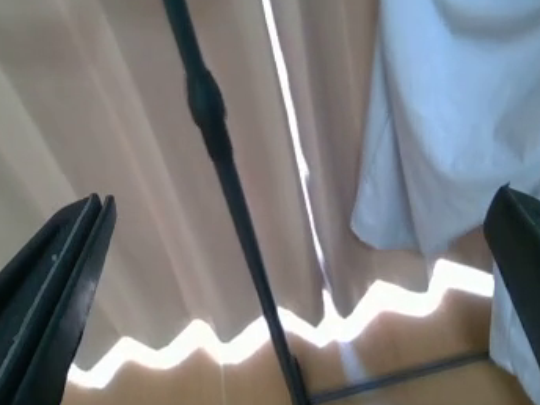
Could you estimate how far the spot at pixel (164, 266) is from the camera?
~109.4 centimeters

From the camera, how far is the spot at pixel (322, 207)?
~99.0 centimeters

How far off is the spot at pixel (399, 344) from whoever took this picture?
~115.6 centimeters

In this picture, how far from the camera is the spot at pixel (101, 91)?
~79.0 centimeters

